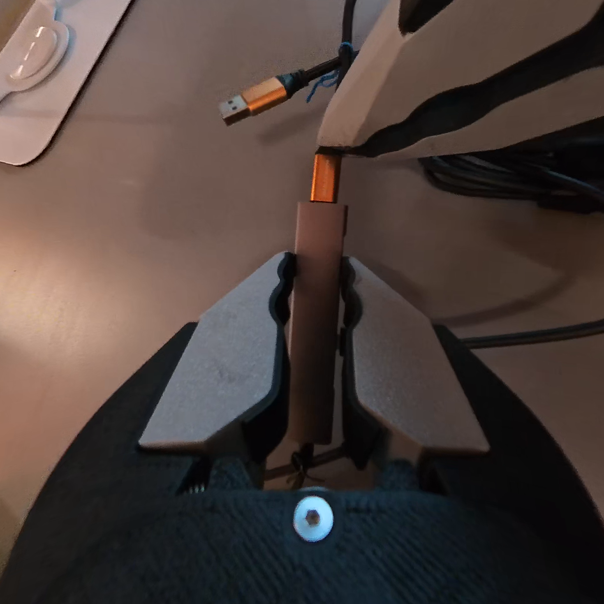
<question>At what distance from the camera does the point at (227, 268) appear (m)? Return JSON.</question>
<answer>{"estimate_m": 0.206}</answer>
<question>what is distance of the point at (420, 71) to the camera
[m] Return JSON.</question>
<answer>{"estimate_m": 0.085}</answer>
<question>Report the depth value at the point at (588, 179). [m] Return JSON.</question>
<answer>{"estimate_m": 0.135}</answer>
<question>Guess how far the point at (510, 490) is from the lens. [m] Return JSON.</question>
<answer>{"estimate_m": 0.057}</answer>
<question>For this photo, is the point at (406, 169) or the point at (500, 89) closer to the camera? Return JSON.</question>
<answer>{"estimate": "point at (500, 89)"}</answer>
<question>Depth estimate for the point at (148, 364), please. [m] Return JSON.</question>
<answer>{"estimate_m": 0.083}</answer>
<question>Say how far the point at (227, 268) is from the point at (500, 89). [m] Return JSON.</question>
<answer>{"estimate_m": 0.160}</answer>
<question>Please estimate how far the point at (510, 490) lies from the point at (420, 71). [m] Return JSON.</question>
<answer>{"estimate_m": 0.099}</answer>
